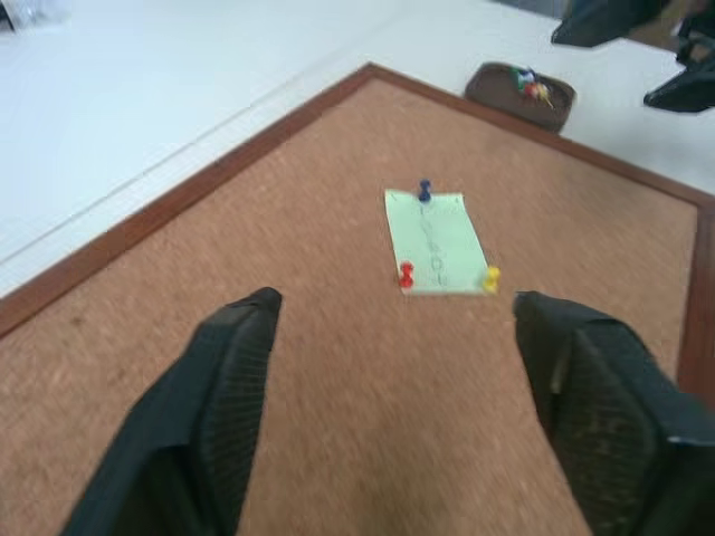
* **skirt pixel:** No skirt in view.
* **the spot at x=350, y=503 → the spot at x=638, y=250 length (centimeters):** 22.5
